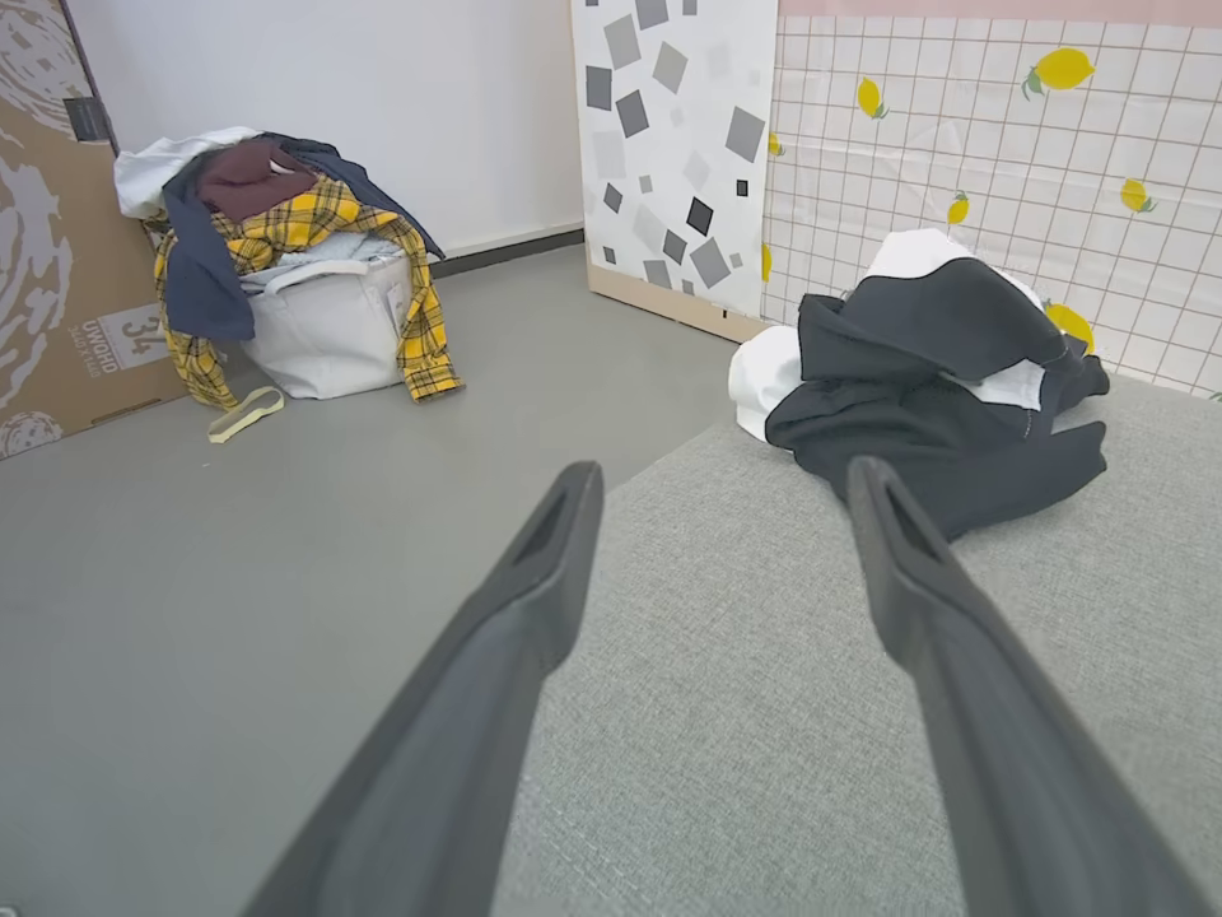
To get the white cloth located at (150, 167) to the horizontal middle of the wrist-camera image, which way does it need to be moved sideways? right
In this image, would the black strip be right or left of the garment located at (252, 176)? right
Is the garment located at (252, 176) narrow enough for the fingers, given they open to 100 millimeters? Yes or no? no
